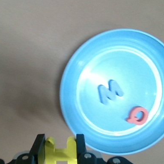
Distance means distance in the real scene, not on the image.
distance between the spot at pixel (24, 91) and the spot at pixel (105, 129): 0.15m
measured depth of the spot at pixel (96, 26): 0.27m
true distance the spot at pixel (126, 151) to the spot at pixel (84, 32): 0.20m
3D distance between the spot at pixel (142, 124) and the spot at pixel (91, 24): 0.19m
